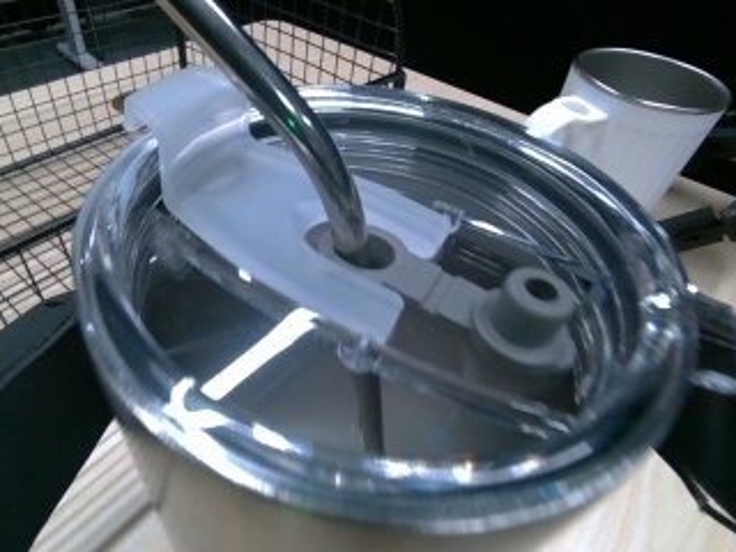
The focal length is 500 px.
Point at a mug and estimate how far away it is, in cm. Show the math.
Location: (635, 111)
Edge pixels: (569, 70), (693, 151)
Span in the image = √((693 − 569)² + (151 − 70)²) = 148 px
True span ≈ 8.4 cm
Distance = focal length × true span ÷ span in the image = 500 × 8.4 ÷ 148 = 28.4 cm
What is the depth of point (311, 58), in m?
0.526
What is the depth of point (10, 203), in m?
0.322
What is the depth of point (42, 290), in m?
0.267
